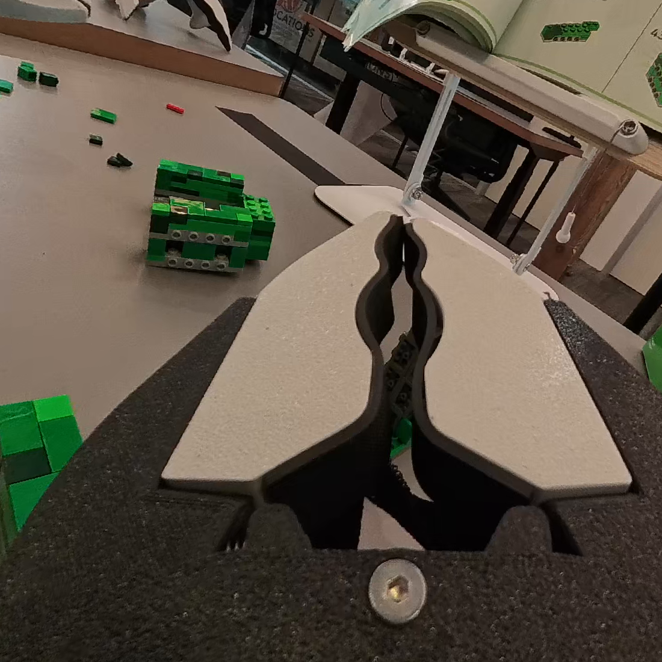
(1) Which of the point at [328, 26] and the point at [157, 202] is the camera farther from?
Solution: the point at [328, 26]
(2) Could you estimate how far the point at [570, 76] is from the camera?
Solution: 12 inches
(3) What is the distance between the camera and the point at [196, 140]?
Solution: 17 inches
